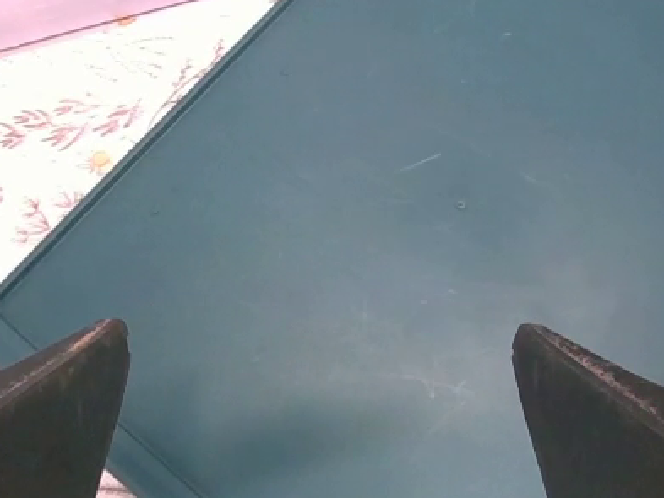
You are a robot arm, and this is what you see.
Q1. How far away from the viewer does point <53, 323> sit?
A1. 24.8 cm

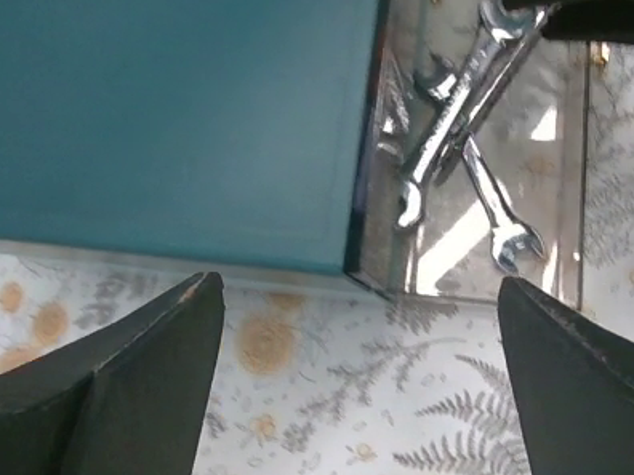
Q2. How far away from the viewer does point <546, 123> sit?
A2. 40.0 cm

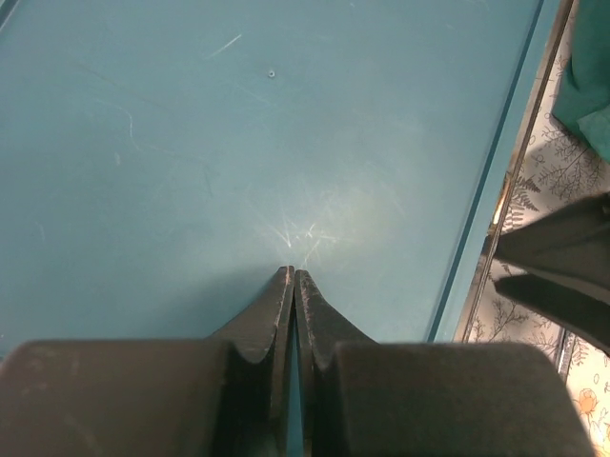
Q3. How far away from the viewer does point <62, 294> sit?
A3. 14.2 cm

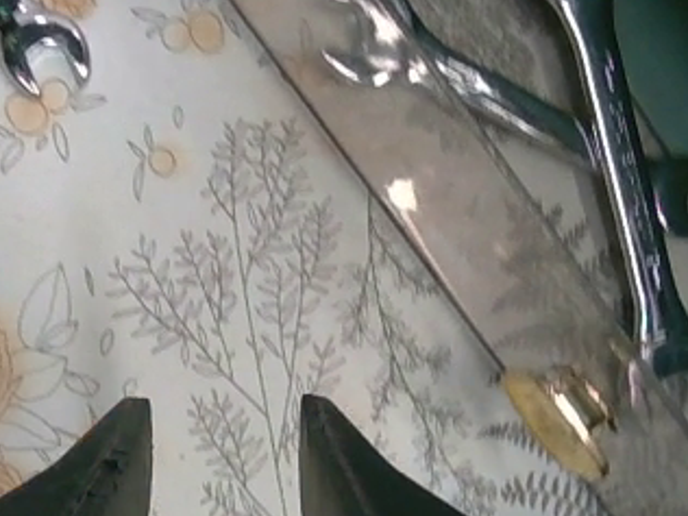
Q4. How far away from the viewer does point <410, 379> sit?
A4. 28.5 cm

